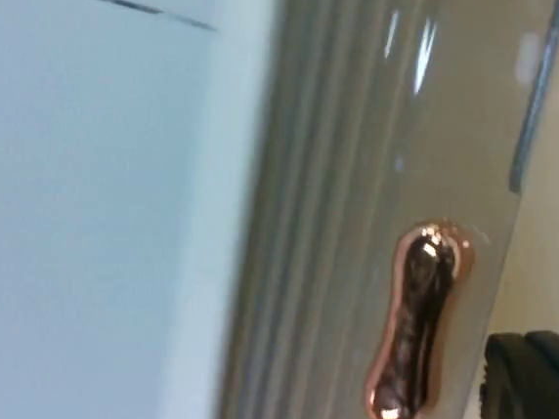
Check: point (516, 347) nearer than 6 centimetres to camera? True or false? false
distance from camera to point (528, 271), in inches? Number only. 14.2
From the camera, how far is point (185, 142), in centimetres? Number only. 39.7
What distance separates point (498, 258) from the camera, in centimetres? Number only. 38.0
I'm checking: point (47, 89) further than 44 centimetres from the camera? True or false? false
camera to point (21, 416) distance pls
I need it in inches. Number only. 16.3
